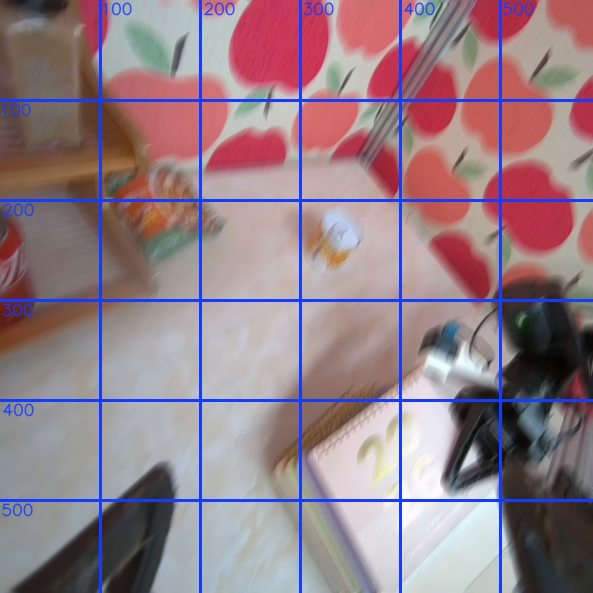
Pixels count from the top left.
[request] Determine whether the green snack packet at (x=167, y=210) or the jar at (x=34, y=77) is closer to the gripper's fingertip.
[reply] The jar.
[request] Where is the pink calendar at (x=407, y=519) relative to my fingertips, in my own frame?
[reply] Right: 71 millimeters, down: 232 millimeters, forward: 125 millimeters.
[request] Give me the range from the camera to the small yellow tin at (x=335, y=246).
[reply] 521 millimeters.
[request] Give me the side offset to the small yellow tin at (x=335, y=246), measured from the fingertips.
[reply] Right: 5 millimeters.
